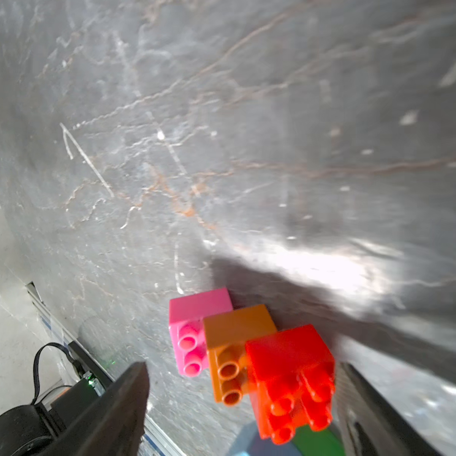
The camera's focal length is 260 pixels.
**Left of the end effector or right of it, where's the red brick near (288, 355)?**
right

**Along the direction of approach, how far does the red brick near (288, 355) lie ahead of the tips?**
0.007 metres

